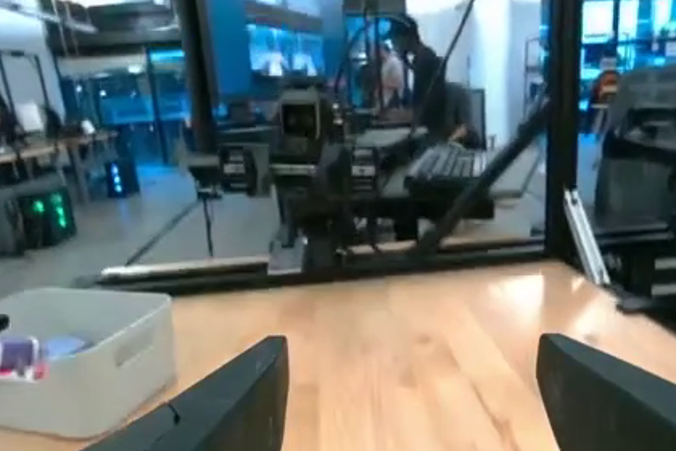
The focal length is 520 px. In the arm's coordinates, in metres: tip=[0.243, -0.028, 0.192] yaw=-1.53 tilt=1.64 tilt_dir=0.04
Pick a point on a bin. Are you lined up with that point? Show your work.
Bin: pixel (86, 366)
Where the gripper would land if it went straight down: below the image
Error right in the image ≈ -0.248 m
Error up in the image ≈ 0.278 m
Image right, in the arm's axes = (cos(yaw), sin(yaw)) = (cos(-1.53), sin(-1.53)) = (0.041, -0.999)
Image up, in the arm's axes = (-sin(yaw), cos(yaw)) = (0.999, 0.041)
Move = error right × image right + error up × image up = -0.248 × (0.041, -0.999) + 0.278 × (0.999, 0.041) = (0.268, 0.259) m
New position = tip + move = (0.243, -0.028) + (0.268, 0.259) = (0.511, 0.231) m
Length of the move = √(0.268² + 0.259²) = 0.373 m
Lined up (within 0.02 m)? 0.373 ≥ 0.02, so no
